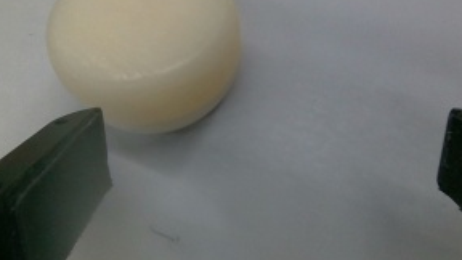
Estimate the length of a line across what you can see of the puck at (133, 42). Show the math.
True size ≈ 6.3 cm
Edges: (47, 42), (239, 42)
Size in the image = 239 - 47 = 192 px
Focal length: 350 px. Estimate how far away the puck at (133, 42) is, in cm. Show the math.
Distance from the camera = focal length * true size / size in the image = 350 * 6.3 / 192 = 11.5 cm
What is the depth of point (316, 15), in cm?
15.9
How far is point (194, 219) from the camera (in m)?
0.120
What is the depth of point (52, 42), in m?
0.112
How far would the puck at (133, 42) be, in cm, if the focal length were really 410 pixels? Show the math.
Distance from the camera = focal length * true size / size in the image = 410 * 6.3 / 192 = 13.5 cm
